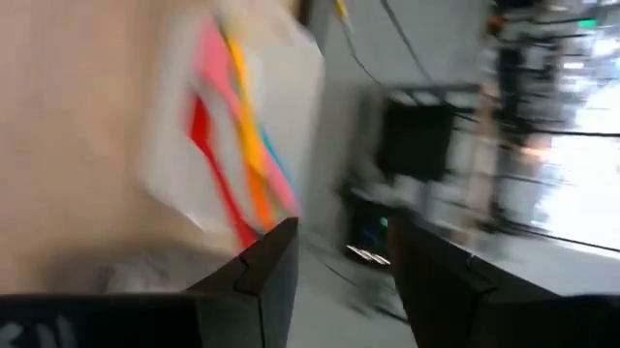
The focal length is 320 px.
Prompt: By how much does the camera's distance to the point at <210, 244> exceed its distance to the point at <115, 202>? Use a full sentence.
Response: From the viewpoint, the point at <210, 244> is farther than the point at <115, 202> by approximately 2.8 in.

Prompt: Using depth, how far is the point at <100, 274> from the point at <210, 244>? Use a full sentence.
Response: distance from the point at <100, 274> to the point at <210, 244> is roughly 4.4 in

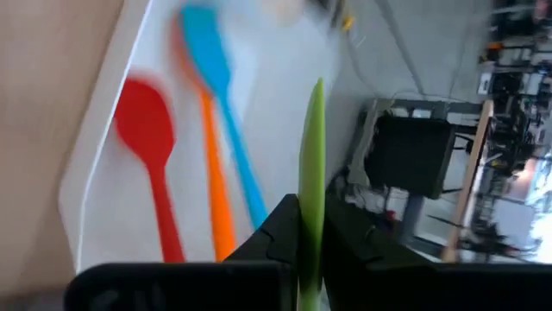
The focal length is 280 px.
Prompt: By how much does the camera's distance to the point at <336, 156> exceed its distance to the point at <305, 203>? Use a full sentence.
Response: From the viewpoint, the point at <336, 156> is farther than the point at <305, 203> by approximately 78.6 in.

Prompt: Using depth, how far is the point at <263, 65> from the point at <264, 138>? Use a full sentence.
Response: distance from the point at <263, 65> to the point at <264, 138> is roughly 2.8 in

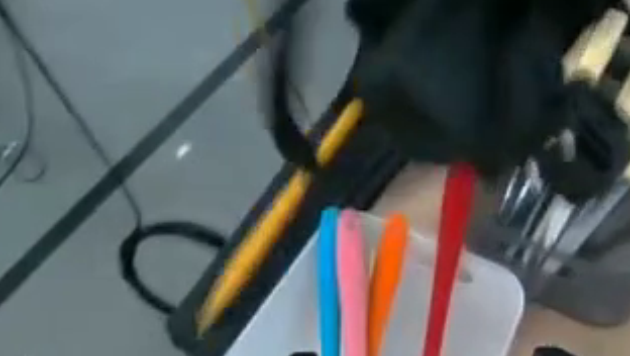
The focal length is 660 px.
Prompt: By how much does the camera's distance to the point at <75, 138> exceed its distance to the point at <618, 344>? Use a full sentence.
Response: From the viewpoint, the point at <75, 138> is farther than the point at <618, 344> by approximately 64.2 in.

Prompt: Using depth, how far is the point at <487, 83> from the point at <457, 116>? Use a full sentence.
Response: distance from the point at <487, 83> to the point at <457, 116> is roughly 0.5 in

